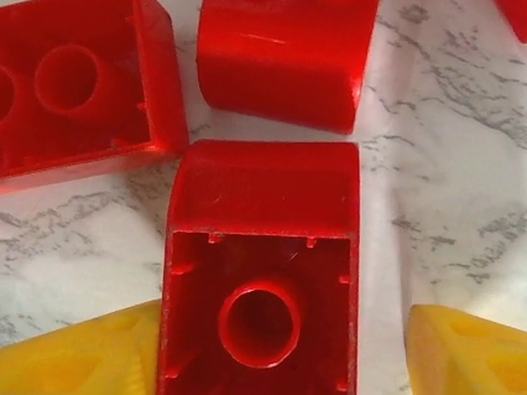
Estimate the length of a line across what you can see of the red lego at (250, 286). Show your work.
True size ≈ 3.1 cm
Edge pixels: (163, 286), (357, 288)
Apparent size = √((357 - 163)² + (288 - 286)²) = 194 px
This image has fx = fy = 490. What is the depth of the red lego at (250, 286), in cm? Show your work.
Depth = focal length · true size / apparent size = 490 · 3.1 / 194 = 7.8 cm
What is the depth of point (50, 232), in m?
0.106
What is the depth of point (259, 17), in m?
0.086
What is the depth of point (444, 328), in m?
0.078
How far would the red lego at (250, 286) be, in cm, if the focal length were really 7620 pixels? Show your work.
Depth = focal length · true size / apparent size = 7620 · 3.1 / 194 = 121.8 cm
